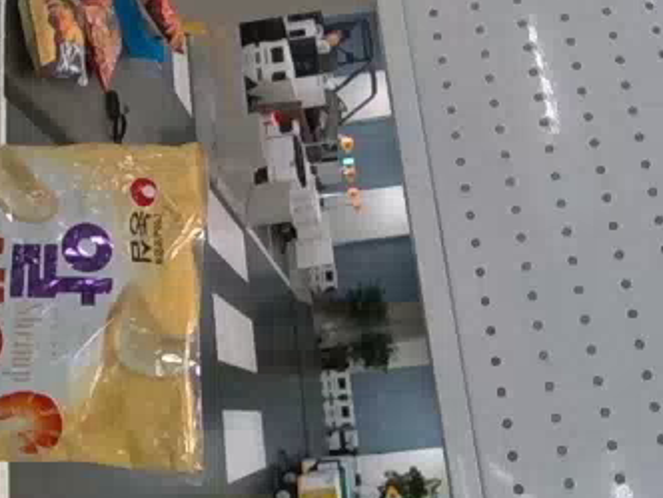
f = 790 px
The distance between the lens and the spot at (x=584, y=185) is 444 millimeters.
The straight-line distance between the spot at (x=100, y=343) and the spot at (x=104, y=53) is 1205 millimeters.
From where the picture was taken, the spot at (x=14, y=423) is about 392 millimeters away.
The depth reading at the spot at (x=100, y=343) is 411 millimeters.
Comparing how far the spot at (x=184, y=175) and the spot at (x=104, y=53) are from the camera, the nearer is the spot at (x=184, y=175).
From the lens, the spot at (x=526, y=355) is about 424 millimeters away.
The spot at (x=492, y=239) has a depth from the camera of 439 millimeters.
